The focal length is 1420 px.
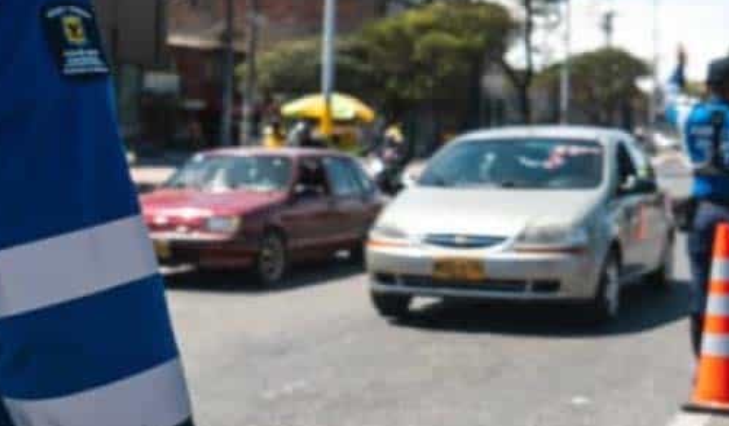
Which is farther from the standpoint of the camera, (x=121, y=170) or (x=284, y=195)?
(x=284, y=195)

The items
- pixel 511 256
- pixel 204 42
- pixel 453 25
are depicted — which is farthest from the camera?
pixel 204 42

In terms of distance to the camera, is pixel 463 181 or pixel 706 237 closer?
pixel 706 237

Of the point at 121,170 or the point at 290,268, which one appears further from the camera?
the point at 290,268

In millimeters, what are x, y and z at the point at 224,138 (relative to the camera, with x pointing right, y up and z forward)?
(-4707, 2498, 47548)

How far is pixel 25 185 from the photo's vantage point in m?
1.34

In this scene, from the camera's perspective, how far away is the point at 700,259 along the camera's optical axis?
8.49 meters

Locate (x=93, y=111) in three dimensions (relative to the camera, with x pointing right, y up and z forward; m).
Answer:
(-0.27, 0.10, 1.39)

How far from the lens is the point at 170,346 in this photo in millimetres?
1443

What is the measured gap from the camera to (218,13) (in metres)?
73.6

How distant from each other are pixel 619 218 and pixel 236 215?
12.0 feet

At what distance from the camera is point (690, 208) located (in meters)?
9.20

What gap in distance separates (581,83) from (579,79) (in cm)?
151

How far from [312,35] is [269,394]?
203 ft

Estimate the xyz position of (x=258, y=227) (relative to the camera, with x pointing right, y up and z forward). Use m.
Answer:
(-1.02, -0.14, 13.56)

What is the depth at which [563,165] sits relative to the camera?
12.2m

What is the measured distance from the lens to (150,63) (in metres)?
51.8

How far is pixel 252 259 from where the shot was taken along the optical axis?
13546mm

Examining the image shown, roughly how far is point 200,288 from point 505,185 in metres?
3.26

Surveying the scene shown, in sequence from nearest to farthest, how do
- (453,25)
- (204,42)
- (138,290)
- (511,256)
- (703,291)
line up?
(138,290)
(703,291)
(511,256)
(453,25)
(204,42)

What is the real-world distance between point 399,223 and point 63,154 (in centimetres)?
980

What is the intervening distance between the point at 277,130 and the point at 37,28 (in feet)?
97.3

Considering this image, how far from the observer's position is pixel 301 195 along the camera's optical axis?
1465 cm
